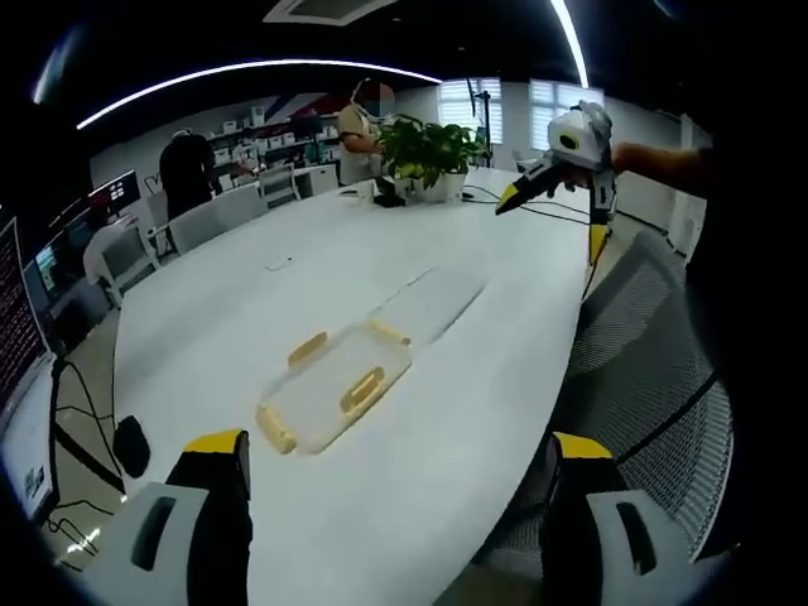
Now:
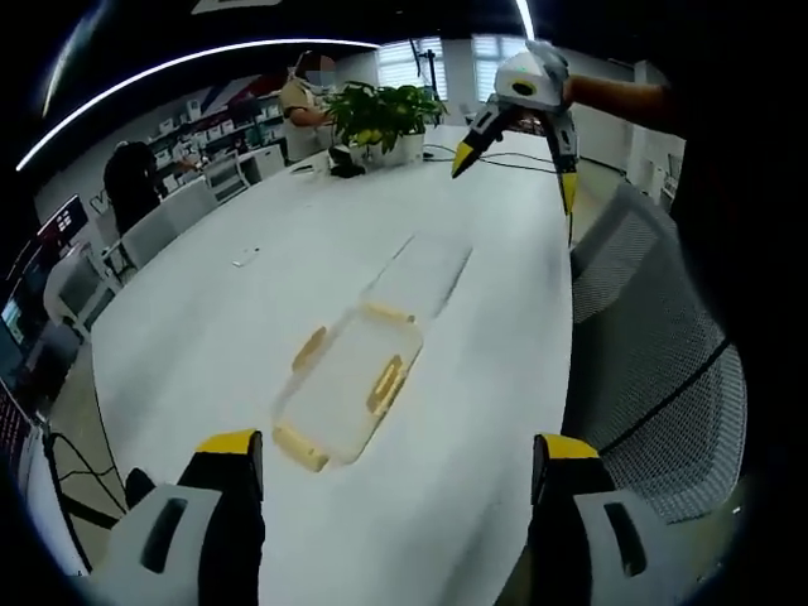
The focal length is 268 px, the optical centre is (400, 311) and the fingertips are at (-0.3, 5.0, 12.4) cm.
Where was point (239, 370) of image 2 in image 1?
[244, 356]
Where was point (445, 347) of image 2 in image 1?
[431, 371]
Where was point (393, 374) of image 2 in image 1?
[372, 383]
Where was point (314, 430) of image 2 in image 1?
[292, 420]
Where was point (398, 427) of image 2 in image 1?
[369, 430]
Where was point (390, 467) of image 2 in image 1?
[350, 465]
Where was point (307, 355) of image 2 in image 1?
[304, 355]
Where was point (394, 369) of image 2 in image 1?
[374, 379]
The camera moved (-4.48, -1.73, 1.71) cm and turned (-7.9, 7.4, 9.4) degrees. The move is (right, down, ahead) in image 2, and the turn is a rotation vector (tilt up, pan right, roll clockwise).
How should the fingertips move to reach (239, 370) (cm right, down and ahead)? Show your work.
Match in image 1: (244, 356)
Lens distortion: too large to triangulate
Estimated depth ≈ 29.2 cm
Right of the camera ≈ -20.6 cm
Down from the camera ≈ 7.5 cm
From the fingertips = (right, down, depth) - fingertips = (-20.6, 7.5, 29.2) - (-0.3, 5.0, 12.4) = (-20.3, 2.5, 16.8) cm
Would the fingertips close on that exact spot? no
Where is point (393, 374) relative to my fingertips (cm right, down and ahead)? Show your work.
Match in image 1: (372, 383)
Lens distortion: small
Without the rotation = (372, 383) rotated by (7.9, -7.4, -9.4) degrees = (347, 352)
Shift in x = 347 - 393 = -46 px
Pixels from centre = 347 - 400 = -53 px
Depth = (focal length * move right - pixels from centre * move ahead) / shift = (268 * (-4.48) - (-53) * 1.71) / (-46) = (-1200.64 - (-90.63)) / (-46) = -1110.01 / (-46) = 24.1 cm
Right of the camera = (x - centre x) * depth / focal length = (393 - 400) * 24.1 / 268 = -0.6 cm
Down from the camera = (y - centre y) * depth / focal length = (374 - 311) * 24.1 / 268 = 5.7 cm
From the fingertips = (right, down, depth) - fingertips = (-0.6, 5.7, 24.1) - (-0.3, 5.0, 12.4) = (-0.3, 0.7, 11.7) cm
Would the fingertips close on that exact spot? no
